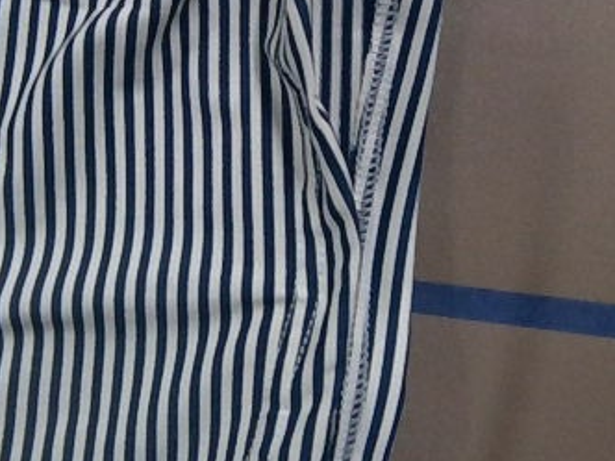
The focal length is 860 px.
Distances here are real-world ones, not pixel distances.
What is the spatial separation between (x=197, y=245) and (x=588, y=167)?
0.116 m

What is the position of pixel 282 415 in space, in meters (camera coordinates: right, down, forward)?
(-0.008, 0.054, 0.254)

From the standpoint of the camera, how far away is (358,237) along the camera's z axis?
245 mm

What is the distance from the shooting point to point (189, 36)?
0.251 meters

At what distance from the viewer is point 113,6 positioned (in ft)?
0.809

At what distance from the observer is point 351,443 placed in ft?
0.829

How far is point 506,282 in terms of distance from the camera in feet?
0.851

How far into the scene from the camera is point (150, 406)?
0.254 metres

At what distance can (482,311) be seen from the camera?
26.0cm

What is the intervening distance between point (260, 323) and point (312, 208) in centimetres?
3.7

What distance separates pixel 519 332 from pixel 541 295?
1.3cm

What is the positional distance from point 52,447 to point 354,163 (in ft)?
0.402

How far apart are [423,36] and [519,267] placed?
74mm

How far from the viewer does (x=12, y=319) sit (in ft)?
0.813

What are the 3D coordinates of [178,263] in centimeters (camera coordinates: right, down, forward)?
(-3.8, 1.0, 25.3)

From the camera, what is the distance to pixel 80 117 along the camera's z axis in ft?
0.815

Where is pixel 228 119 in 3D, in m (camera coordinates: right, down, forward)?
(-0.023, -0.033, 0.252)
